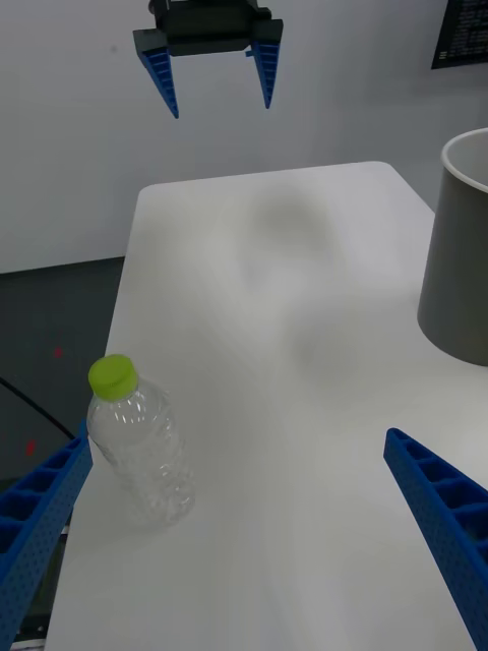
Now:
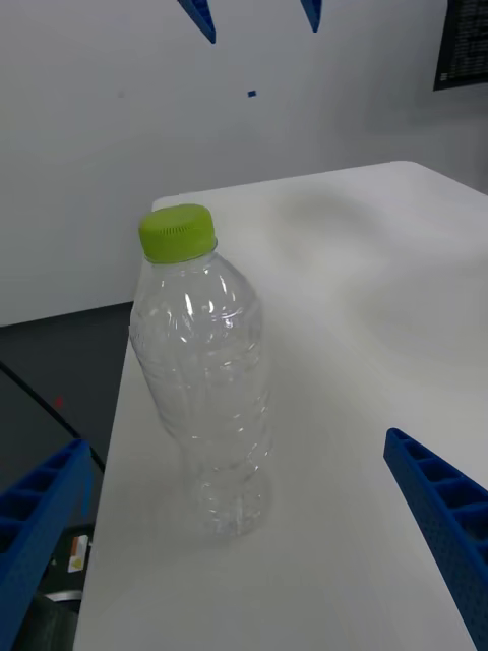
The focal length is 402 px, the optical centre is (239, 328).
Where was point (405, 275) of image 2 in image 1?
[337, 306]
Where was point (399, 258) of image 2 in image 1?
[338, 286]
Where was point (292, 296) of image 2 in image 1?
[241, 320]
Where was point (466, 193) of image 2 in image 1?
[419, 213]
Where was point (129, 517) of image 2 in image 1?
[95, 506]
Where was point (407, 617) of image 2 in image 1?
[257, 583]
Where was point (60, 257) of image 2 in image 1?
[53, 210]
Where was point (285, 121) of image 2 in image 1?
[281, 84]
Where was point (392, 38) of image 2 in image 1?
out of view
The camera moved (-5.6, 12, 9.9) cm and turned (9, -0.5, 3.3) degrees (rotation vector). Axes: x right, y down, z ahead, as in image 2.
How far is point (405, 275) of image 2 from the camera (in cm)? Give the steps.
Match in image 1: (337, 306)
Lens distortion: small
Corrected for the turn = (337, 306) rotated by (-9, 0.5, -3.3) degrees = (341, 364)
Disparity in y = 364 - 275 = 89 px
Pixels from centre = 364 - 328 = 36 px
Depth = (focal length × move down - pixels from centre × move ahead) / disparity = (402 × 12 - 36 × 9.9) / 89 = (4824 - 356.4) / 89 = 4467.6 / 89 = 50.2 cm
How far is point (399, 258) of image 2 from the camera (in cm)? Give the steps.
Match in image 1: (338, 286)
Lens distortion: small
Corrected for the turn = (338, 286) rotated by (-9, 0.5, -3.3) degrees = (340, 344)
Disparity in y = 344 - 258 = 86 px
Pixels from centre = 344 - 328 = 16 px
Depth = (focal length × move down - pixels from centre × move ahead) / disparity = (402 × 12 - 16 × 9.9) / 86 = (4824 - 158.4) / 86 = 4665.6 / 86 = 54.3 cm
